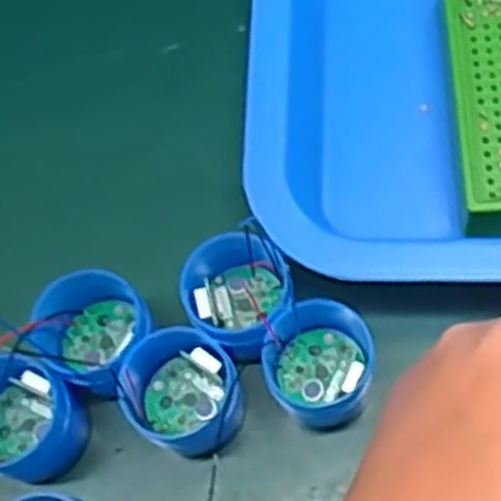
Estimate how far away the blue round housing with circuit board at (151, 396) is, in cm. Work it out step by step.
Opposite edges: (185, 326), (185, 457)
Physical size ≈ 3.6 cm
Size in pixels = 457 - 326 = 131 px
Focal length ≈ 890 px
Distance = focal length · physical size / size in pixels = 890 · 3.6 / 131 = 24.5 cm
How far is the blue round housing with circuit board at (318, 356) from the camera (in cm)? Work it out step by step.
Opposite edges: (317, 298), (318, 430)
Physical size ≈ 3.6 cm
Size in pixels = √((318 - 317)² + (430 - 298)²) = 132 px
Distance = focal length · physical size / size in pixels = 890 · 3.6 / 132 = 24.3 cm
